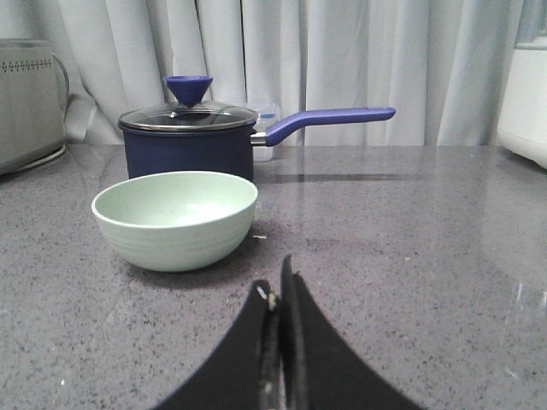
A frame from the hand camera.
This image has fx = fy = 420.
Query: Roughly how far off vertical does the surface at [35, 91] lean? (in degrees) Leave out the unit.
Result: 1
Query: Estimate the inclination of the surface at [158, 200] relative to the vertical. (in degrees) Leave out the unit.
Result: 18
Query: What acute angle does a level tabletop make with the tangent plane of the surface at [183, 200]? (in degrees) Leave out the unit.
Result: 71
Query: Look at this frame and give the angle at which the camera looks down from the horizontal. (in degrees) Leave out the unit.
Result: 20
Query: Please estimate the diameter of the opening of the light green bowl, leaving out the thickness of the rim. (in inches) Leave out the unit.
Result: 5.2
